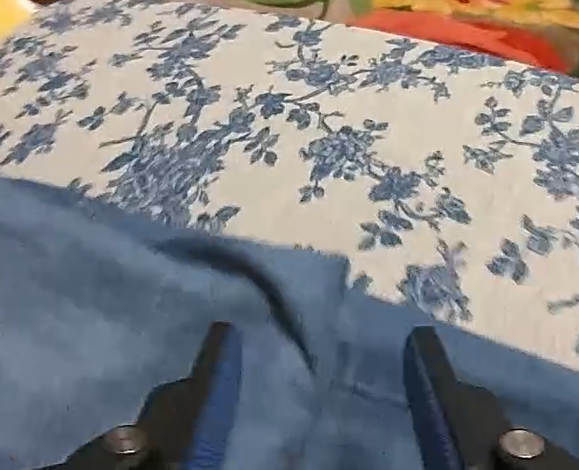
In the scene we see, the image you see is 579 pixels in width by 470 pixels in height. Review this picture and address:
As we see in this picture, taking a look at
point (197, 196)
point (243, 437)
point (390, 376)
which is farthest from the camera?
point (197, 196)

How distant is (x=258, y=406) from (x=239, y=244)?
45 mm

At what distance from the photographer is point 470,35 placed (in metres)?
0.803

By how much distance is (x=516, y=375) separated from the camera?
15.6 centimetres

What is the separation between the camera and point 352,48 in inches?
11.97

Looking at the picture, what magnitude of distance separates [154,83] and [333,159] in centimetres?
12.6

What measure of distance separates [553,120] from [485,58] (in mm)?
61

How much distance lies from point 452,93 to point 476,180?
6.4 centimetres

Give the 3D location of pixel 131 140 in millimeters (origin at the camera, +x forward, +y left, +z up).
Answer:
(274, 83, 48)

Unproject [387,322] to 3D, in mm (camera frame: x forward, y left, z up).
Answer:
(177, -32, -29)

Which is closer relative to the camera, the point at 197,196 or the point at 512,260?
the point at 512,260

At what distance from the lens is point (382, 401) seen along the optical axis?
16.6cm

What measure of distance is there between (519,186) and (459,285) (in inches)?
2.41

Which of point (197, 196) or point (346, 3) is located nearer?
point (197, 196)

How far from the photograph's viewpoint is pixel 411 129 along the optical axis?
0.841 ft

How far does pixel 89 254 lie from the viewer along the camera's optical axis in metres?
0.152

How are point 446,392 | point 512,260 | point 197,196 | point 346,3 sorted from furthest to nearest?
point 346,3
point 197,196
point 512,260
point 446,392

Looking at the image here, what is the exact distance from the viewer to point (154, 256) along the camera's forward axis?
0.152 m

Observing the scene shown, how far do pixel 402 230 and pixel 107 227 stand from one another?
11.8 cm

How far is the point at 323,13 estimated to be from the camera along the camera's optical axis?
0.863m

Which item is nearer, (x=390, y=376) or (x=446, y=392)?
(x=446, y=392)

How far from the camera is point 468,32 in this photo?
81.2 centimetres

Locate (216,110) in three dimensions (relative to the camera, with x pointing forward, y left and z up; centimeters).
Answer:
(28.2, 3.9, 6.5)
